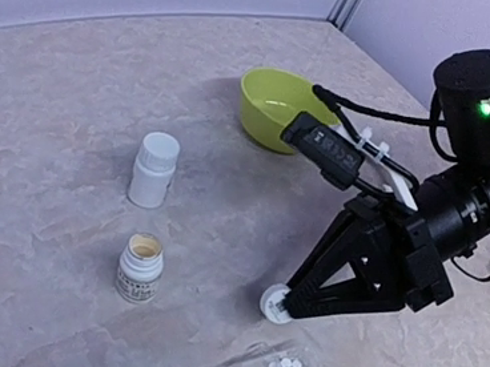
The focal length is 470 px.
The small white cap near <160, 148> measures three centimetres across.
